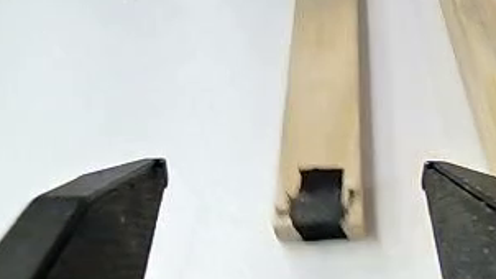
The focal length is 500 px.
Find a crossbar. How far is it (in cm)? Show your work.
Location: (324, 89)
Opposite edges: (286, 95), (365, 94)
Span in pixels = √((365 - 286)² + (95 - 94)²) = 79 px
Physical span ≈ 2.6 cm
Distance from the camera = focal length · physical span / span in pixels = 500 · 2.6 / 79 = 16.5 cm
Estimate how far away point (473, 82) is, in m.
0.147
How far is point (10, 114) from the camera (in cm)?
20.6
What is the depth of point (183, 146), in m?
0.176
